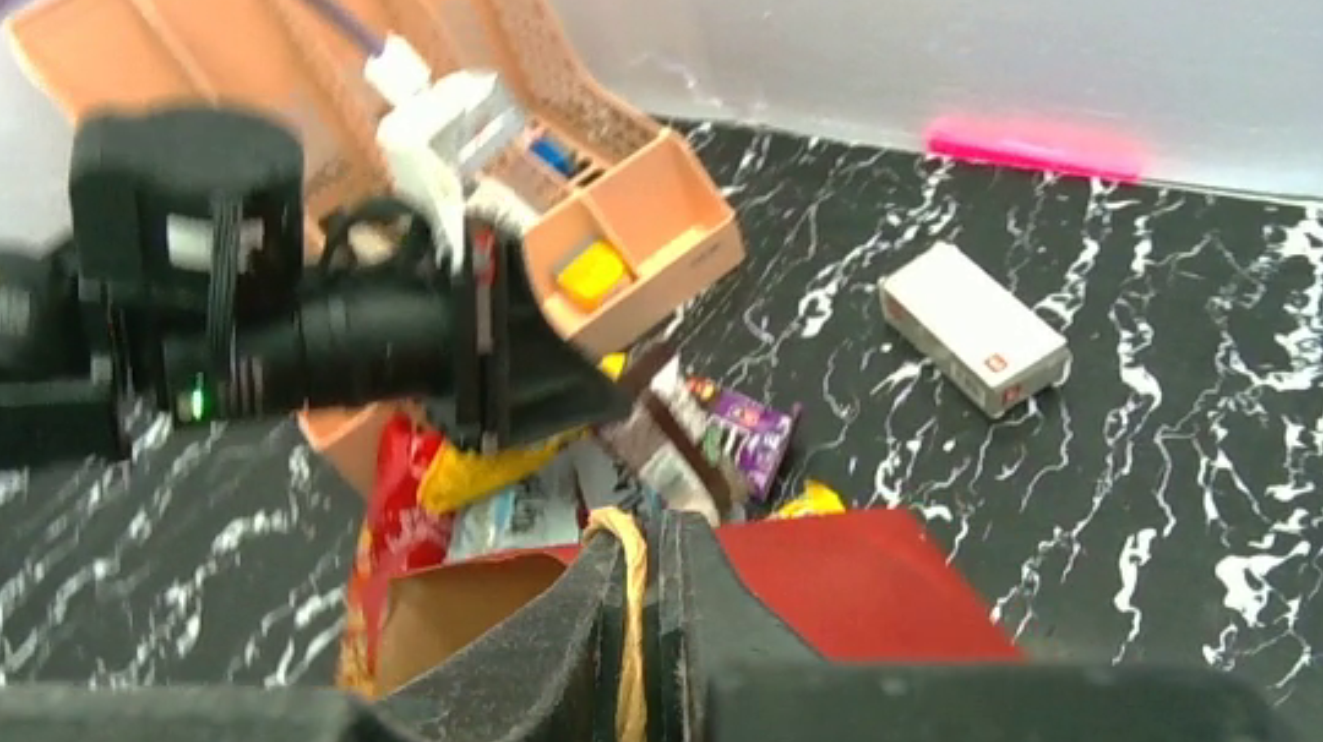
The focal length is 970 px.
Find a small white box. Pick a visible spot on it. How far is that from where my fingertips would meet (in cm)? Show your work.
Where the fingertips would meet: pixel (649, 529), depth ~ 14.9 cm
Small white box: pixel (942, 302), depth ~ 60.6 cm
Forward = object depth - fingertip depth = 60.6 - 14.9 = 45.7 cm
Right of the fingertips ~ 15.9 cm
Down from the fingertips ~ -9.1 cm
Distance = sqrt(forward**2 + right**2 + down**2) = sqrt(45.7**2 + 15.9**2 + (-9.1)**2) = 49.2 cm
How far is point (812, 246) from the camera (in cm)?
71.5
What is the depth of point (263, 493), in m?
0.699
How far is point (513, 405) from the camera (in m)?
0.431
